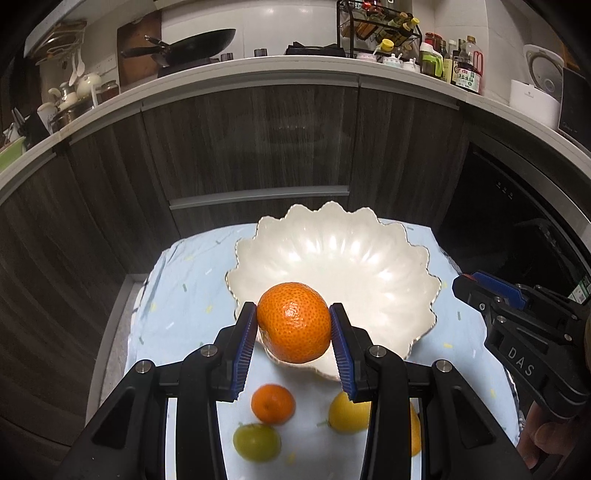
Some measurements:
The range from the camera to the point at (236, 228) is 44cm.
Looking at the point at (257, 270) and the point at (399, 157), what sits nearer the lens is the point at (257, 270).
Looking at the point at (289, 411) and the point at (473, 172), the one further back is the point at (473, 172).
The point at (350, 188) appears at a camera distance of 67cm.
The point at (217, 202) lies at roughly 66cm from the camera.
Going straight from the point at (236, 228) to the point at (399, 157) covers 52cm.
